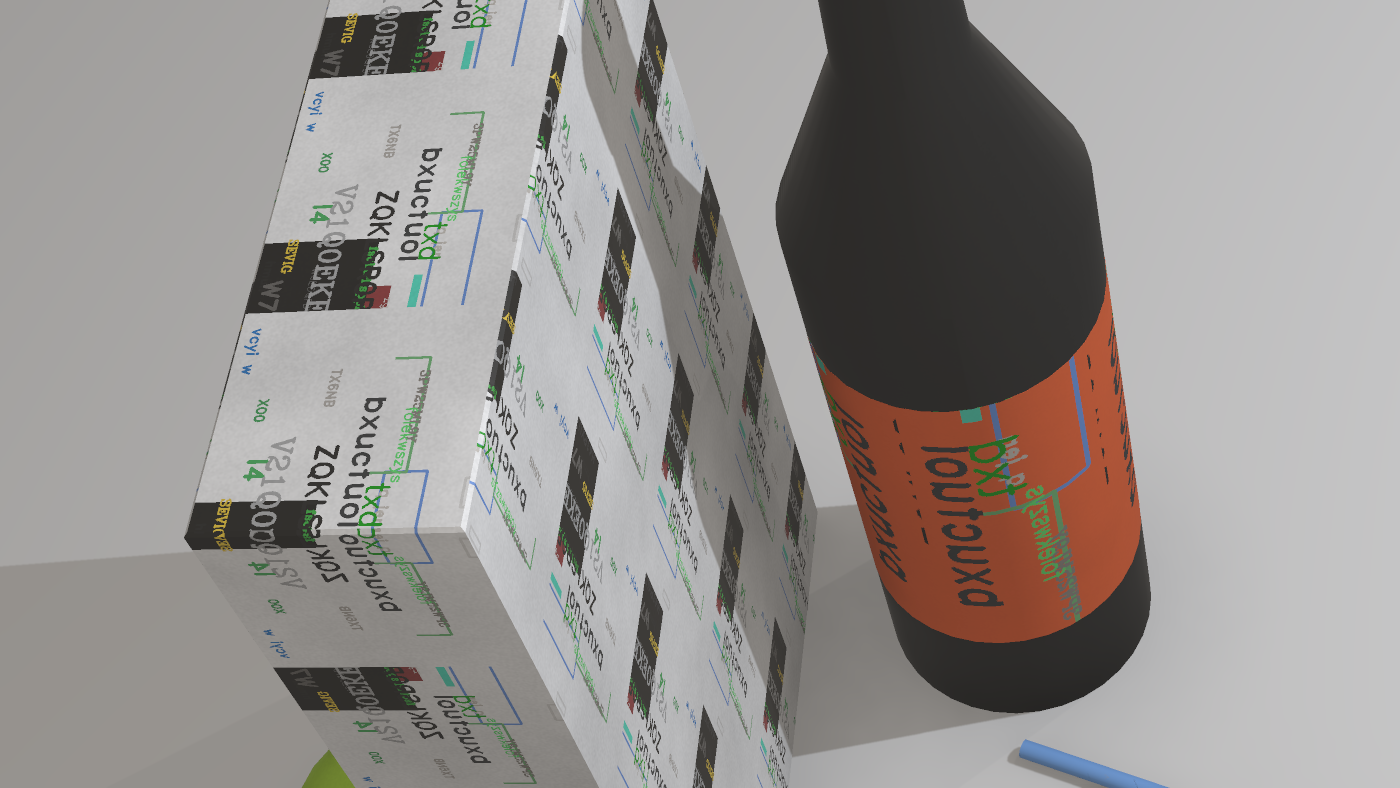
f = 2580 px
Input: I'd like the distance from the camera to point column 1031, row 265. (Unit: inches) No need to be exact.
Output: 23
Input: What's the z-distance of point column 66, row 135 from the camera (inches)? No need to be exact.
Output: 38
Input: Can you tell how much farther the camera is from point column 211, row 169 than from point column 3, row 780 (inches)? No need to be exact.
Output: 5
Input: Nearer to camera: point column 758, row 172, or point column 1092, row 403?
Output: point column 1092, row 403
Input: For this image, determine the depth of point column 451, row 213. (Unit: inches) No need to be exact.
Output: 20
